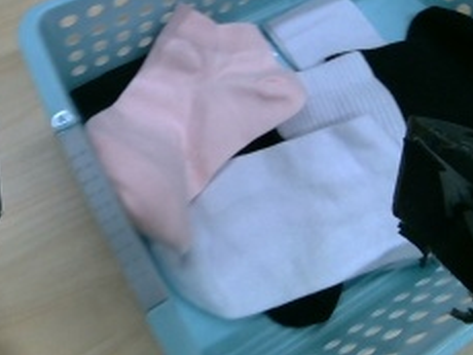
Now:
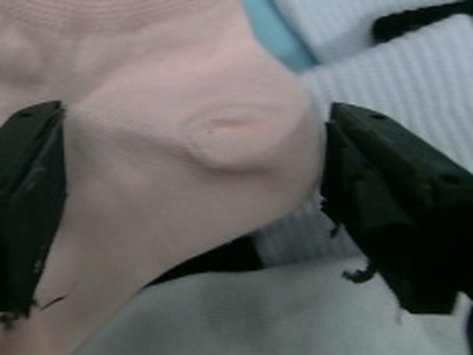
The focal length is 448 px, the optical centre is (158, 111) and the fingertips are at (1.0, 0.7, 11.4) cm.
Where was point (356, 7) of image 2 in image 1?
[317, 54]
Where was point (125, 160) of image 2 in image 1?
[232, 97]
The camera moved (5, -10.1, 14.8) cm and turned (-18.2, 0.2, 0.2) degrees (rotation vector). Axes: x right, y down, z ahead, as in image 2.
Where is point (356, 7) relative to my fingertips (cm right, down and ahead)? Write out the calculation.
In image 1: (317, 54)
Lens distortion: small
With the camera's turn undone = (317, 54) rotated by (18.2, -0.2, -0.2) degrees = (330, -103)
Disparity in y = -103 - 7 = -110 px
Pixels from centre = -103 - 111 = -214 px
Depth = (focal length × move down - pixels from centre × move ahead) / disparity = (448 × (-10.1) - (-214) × 14.8) / (-110) = (-4524.8 - (-3167.2)) / (-110) = -1357.6 / (-110) = 12.3 cm
Right of the camera = (x - centre x) × depth / focal length = (356 - 158) × 12.3 / 448 = 5.4 cm
Down from the camera = (y - centre y) × depth / focal length = (7 - 111) × 12.3 / 448 = -2.9 cm
Offset = (right, down, depth) - fingertips = (5.4, -2.9, 12.3) - (1.0, 0.7, 11.4) = (4.4, -3.6, 0.9) cm
Between the fingers? no
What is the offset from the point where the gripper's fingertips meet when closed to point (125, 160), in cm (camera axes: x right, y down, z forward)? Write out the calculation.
In image 1: (232, 97)
Lens distortion: small
With the camera's turn undone = (232, 97) rotated by (18.2, -0.2, -0.2) degrees = (235, -52)
Disparity in y = -52 - 160 = -212 px
Pixels from centre = -52 - 111 = -163 px
Depth = (focal length × move down - pixels from centre × move ahead) / disparity = (448 × (-10.1) - (-163) × 14.8) / (-212) = (-4524.8 - (-2412.4)) / (-212) = -2112.4 / (-212) = 10.0 cm
Right of the camera = (x - centre x) × depth / focal length = (125 - 158) × 10.0 / 448 = -0.7 cm
Down from the camera = (y - centre y) × depth / focal length = (160 - 111) × 10.0 / 448 = 1.1 cm
Offset = (right, down, depth) - fingertips = (-0.7, 1.1, 10.0) - (1.0, 0.7, 11.4) = (-1.7, 0.4, -1.4) cm
Between the fingers? yes
